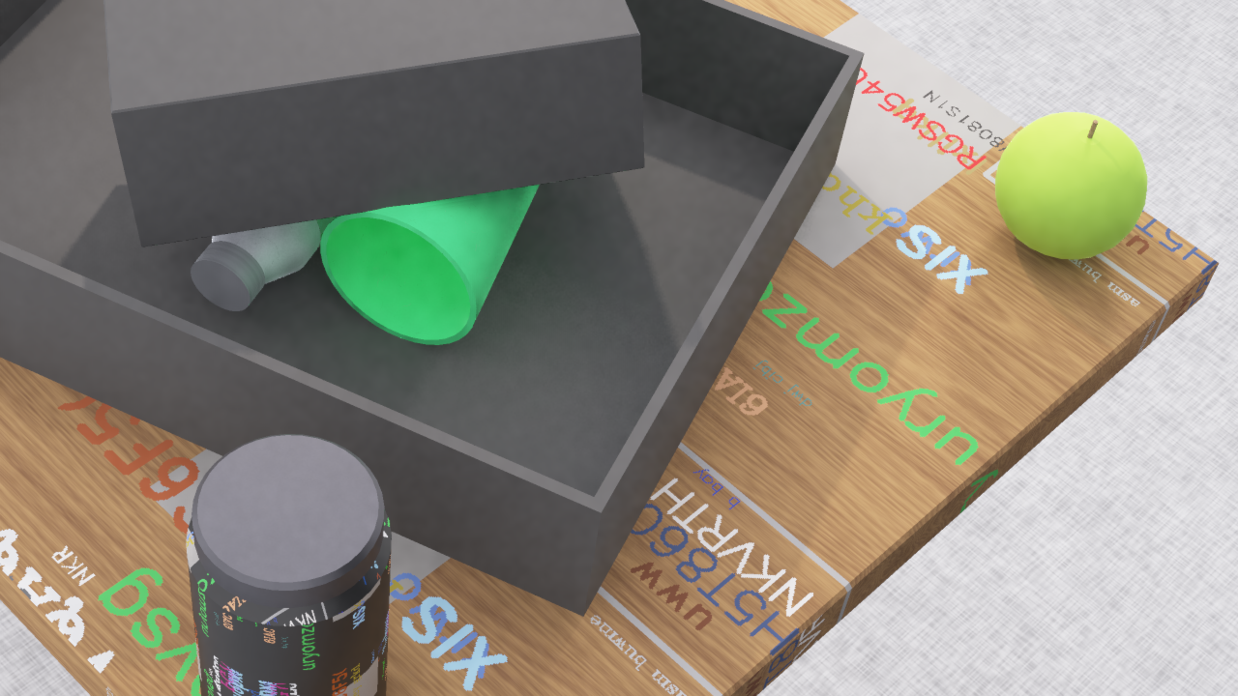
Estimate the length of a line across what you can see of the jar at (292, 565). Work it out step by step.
Physical span ≈ 7.0 cm
Edges: (188, 565), (390, 565)
Span in pixels = 390 - 188 = 202 px
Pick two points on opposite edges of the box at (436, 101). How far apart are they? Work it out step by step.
Physical span ≈ 21.7 cm
Edges: (113, 124), (641, 88)
Span in pixels = sqrt((641 - 113)^2 + (124 - 88)^2) = 529 px
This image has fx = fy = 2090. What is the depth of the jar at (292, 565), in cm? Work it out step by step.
Distance = focal length * physical span / span in pixels = 2090 * 7.0 / 202 = 72.4 cm
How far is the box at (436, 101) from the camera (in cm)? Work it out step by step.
Distance = focal length * physical span / span in pixels = 2090 * 21.7 / 529 = 85.7 cm
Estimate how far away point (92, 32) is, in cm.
104.4
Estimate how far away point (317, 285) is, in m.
0.954
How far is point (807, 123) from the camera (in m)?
1.025
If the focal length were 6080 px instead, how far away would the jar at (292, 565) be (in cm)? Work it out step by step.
Distance = focal length * physical span / span in pixels = 6080 * 7.0 / 202 = 210.7 cm
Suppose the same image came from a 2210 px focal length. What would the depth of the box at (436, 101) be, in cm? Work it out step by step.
Distance = focal length * physical span / span in pixels = 2210 * 21.7 / 529 = 90.7 cm
